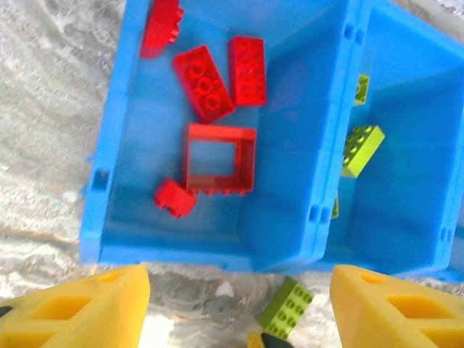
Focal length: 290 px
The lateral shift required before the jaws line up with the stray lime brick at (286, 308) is 2.1 in to the right.
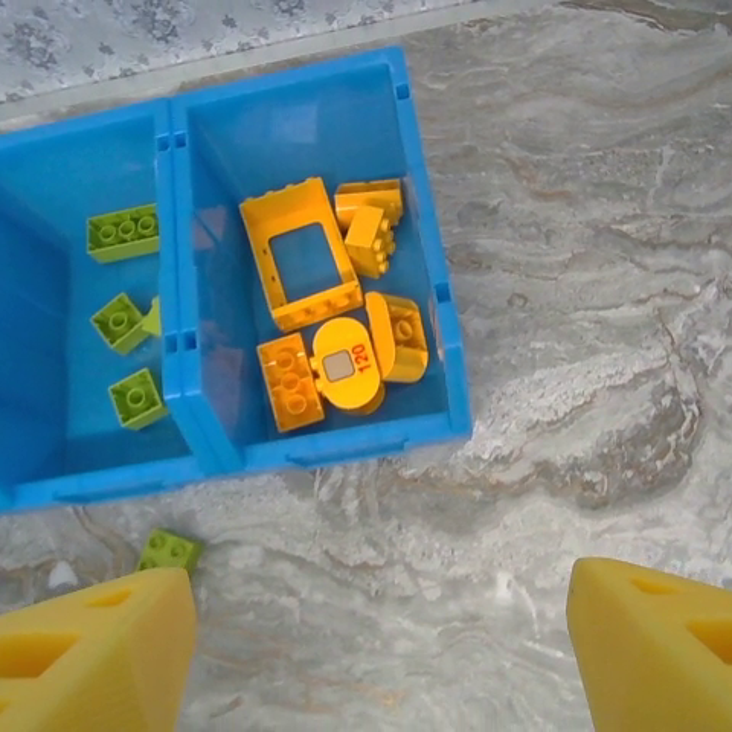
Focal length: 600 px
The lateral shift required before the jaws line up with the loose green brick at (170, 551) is 5.2 in to the left.
